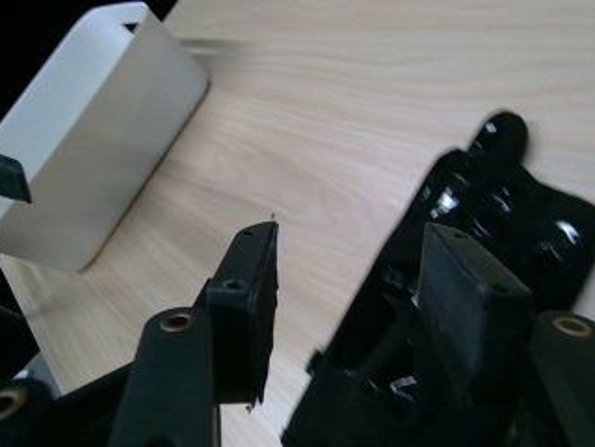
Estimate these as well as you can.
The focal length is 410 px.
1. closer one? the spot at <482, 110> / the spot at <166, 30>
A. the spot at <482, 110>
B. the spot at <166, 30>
A.
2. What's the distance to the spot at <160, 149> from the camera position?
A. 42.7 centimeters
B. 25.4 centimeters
A.
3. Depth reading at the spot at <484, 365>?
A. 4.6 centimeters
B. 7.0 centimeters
B.
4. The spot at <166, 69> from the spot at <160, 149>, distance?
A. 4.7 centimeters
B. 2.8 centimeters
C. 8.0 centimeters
C.
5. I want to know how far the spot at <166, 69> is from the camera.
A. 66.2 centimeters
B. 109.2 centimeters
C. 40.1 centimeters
C.
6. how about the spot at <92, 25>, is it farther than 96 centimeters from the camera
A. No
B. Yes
A.
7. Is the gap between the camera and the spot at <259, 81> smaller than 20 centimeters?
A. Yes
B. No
B.
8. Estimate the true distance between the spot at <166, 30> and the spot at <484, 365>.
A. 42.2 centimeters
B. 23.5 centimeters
A.
